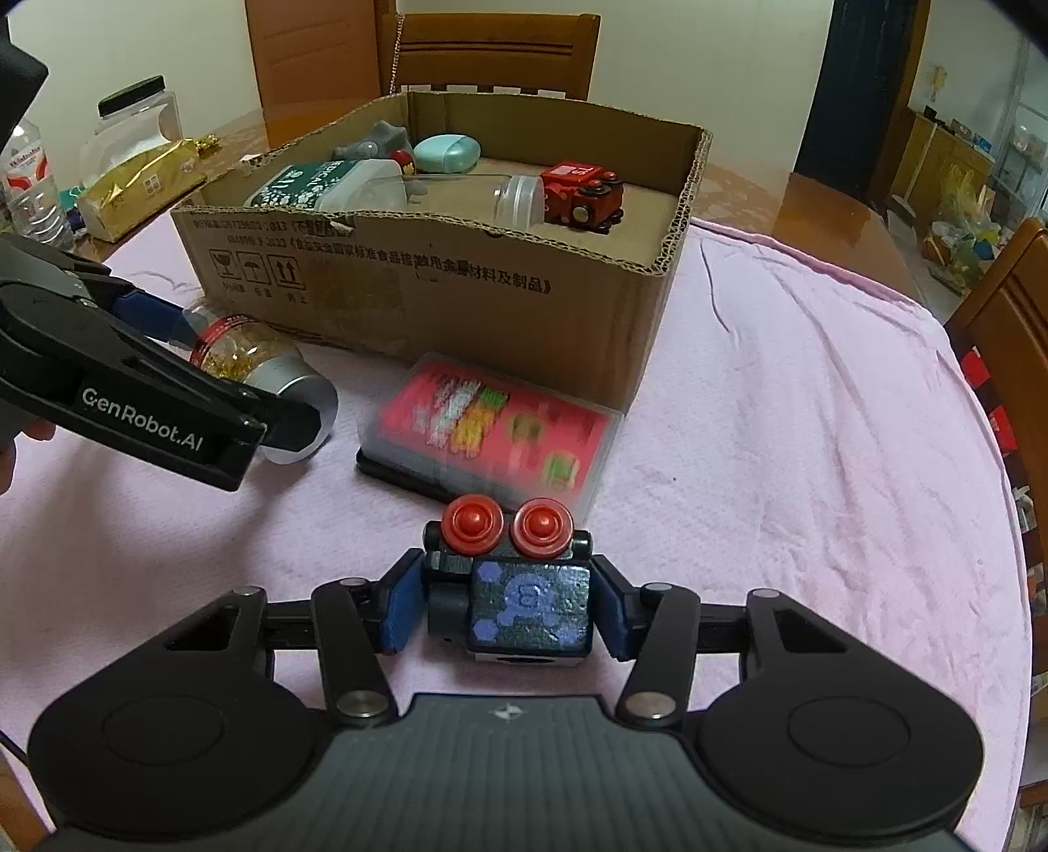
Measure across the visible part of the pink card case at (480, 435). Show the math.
True size: about 8.4 cm
Opposite edges: (384, 405), (600, 473)
Size in pixels = sqrt((600 - 384)^2 + (473 - 405)^2) = 226 px
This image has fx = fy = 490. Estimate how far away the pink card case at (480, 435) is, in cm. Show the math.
Distance = focal length * true size / size in pixels = 490 * 8.4 / 226 = 18.2 cm
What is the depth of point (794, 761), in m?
0.041
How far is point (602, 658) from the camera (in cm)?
14.8
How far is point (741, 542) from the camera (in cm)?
17.2
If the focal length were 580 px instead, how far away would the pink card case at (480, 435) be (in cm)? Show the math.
Distance = focal length * true size / size in pixels = 580 * 8.4 / 226 = 21.6 cm
